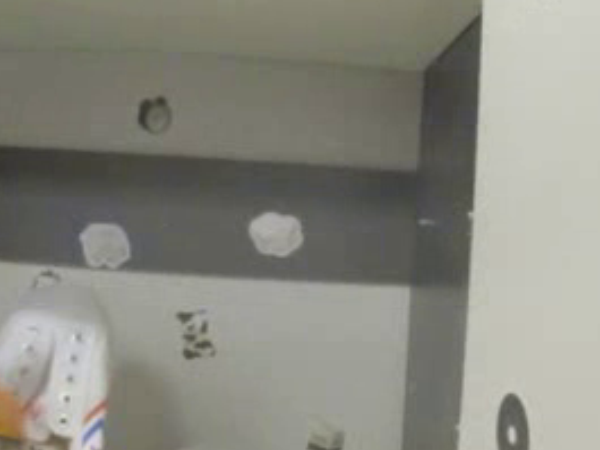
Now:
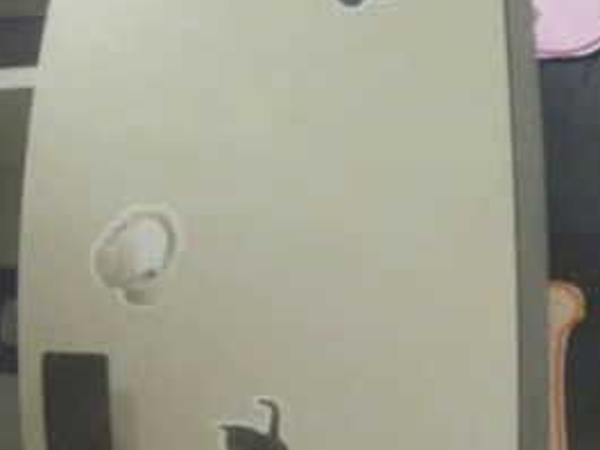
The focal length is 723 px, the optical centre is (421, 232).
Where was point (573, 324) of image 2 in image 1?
hidden
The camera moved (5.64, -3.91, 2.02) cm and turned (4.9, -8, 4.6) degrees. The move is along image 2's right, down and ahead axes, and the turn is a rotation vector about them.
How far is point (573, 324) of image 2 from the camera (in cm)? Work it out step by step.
Same point in image 1: hidden, so can't triangulate
Estimated depth: about 79.0 cm
